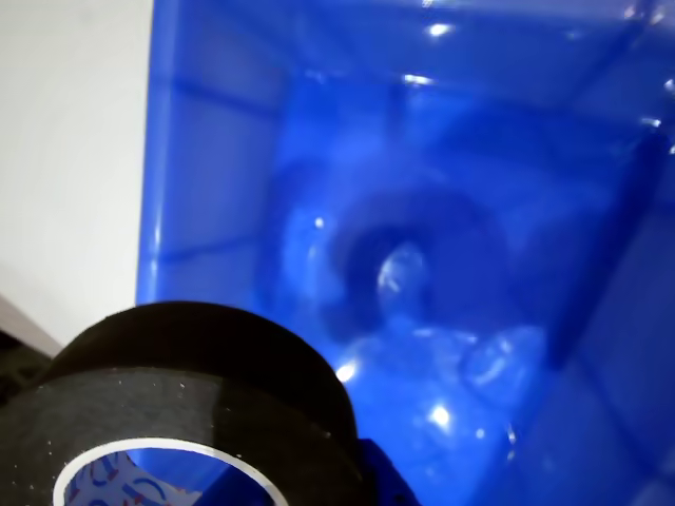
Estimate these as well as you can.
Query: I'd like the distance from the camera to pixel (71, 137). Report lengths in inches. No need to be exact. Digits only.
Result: 8
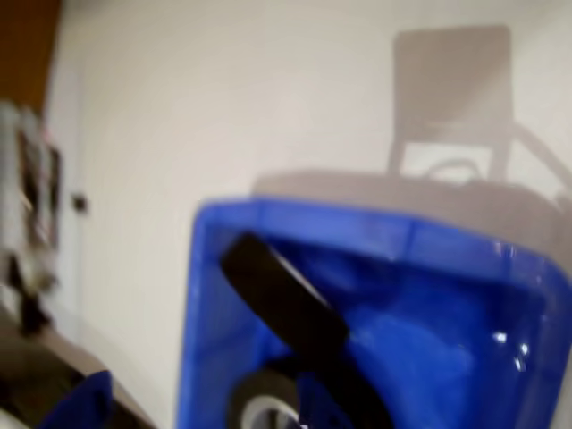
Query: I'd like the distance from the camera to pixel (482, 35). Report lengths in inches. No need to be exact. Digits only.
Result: 5
